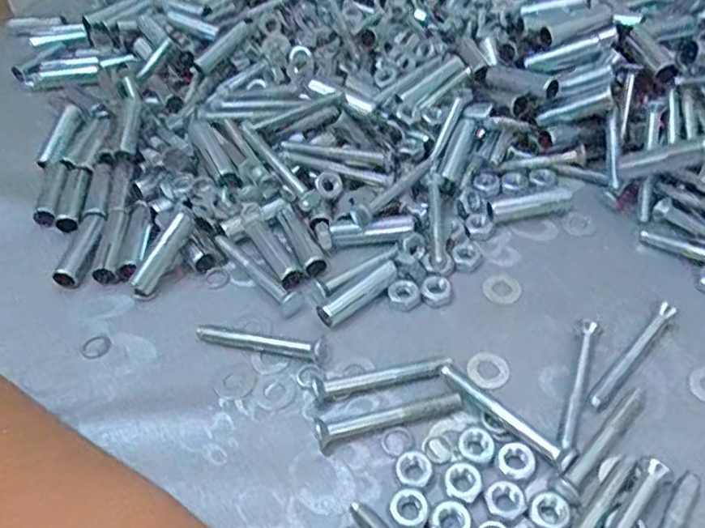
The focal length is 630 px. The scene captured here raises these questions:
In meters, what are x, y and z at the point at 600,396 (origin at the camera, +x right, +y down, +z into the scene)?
(0.092, 0.049, 0.234)

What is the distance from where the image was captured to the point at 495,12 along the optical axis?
15.05 inches

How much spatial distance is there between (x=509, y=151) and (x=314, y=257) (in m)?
0.119

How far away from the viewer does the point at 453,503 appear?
0.688ft

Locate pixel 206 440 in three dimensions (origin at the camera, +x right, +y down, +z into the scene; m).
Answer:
(-0.054, 0.065, 0.234)

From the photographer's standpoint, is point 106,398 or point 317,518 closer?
point 317,518

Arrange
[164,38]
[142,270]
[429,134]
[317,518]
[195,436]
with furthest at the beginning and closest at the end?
[164,38], [429,134], [142,270], [195,436], [317,518]

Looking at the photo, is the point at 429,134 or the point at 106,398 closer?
the point at 106,398

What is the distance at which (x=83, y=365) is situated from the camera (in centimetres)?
26.3

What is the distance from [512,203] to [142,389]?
188 mm

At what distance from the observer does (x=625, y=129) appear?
1.030 ft

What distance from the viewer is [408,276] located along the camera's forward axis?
279 mm

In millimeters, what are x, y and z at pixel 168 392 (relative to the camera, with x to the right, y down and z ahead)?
(-73, 51, 251)

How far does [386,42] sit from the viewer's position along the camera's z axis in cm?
35.8

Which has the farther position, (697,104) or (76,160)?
(76,160)

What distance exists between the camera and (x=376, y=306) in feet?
0.889

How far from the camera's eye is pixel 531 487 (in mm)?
212

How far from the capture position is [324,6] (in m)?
0.387

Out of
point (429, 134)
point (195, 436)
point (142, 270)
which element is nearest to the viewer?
point (195, 436)

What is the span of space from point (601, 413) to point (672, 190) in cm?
12.3

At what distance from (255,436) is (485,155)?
182 millimetres

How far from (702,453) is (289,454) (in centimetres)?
14.5

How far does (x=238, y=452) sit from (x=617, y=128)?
23.3 centimetres
